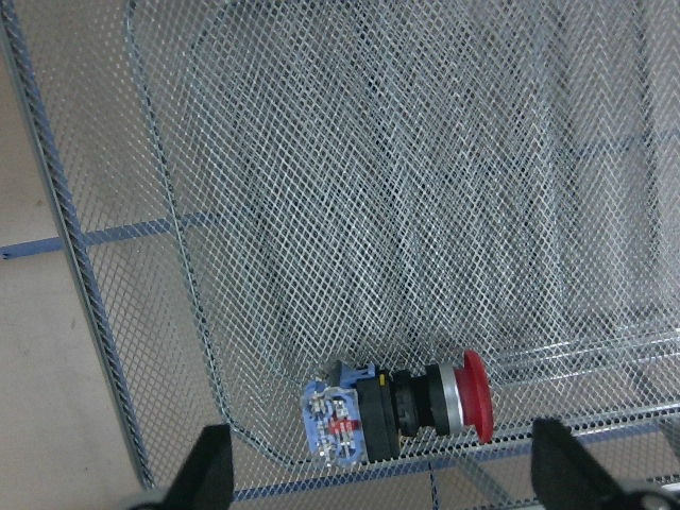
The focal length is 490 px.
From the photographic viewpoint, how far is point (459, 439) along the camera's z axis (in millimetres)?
322

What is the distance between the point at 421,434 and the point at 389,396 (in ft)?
0.18

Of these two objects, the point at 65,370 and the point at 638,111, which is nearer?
the point at 638,111

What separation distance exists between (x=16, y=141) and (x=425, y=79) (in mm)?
293

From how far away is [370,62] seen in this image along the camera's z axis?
0.30 meters

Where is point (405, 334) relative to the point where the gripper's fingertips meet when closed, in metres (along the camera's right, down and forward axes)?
(0.031, -0.004, 0.178)

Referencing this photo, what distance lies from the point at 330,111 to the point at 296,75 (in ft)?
0.10

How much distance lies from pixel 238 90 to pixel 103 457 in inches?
12.73

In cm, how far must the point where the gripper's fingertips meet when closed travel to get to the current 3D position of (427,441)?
18.0

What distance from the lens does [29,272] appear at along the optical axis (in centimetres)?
37.9

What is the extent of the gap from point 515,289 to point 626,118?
5.12 inches

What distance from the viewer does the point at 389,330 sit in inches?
13.31

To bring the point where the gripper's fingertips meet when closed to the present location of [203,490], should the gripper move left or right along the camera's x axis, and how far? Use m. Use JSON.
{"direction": "left", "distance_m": 0.044}

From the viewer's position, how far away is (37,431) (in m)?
0.41

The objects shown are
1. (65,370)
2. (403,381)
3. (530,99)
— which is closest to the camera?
(403,381)

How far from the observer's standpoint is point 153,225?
365mm

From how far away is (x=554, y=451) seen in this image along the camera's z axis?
0.13m

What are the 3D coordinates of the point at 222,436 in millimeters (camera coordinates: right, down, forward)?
(-33, 50, 136)

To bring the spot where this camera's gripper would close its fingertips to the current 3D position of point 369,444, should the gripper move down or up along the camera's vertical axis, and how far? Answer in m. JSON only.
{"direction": "down", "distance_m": 0.051}

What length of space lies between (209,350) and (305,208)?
0.470ft

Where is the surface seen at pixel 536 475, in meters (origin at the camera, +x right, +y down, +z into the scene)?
(0.056, 0.064, 0.143)

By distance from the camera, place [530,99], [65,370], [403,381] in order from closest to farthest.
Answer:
[403,381] < [530,99] < [65,370]

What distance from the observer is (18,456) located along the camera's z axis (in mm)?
415

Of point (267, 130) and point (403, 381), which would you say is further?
point (267, 130)

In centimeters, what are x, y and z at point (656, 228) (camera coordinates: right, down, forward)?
(21.1, -1.8, 33.1)

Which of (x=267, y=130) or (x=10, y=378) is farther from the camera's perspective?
(x=10, y=378)

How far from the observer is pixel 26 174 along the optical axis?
361 millimetres
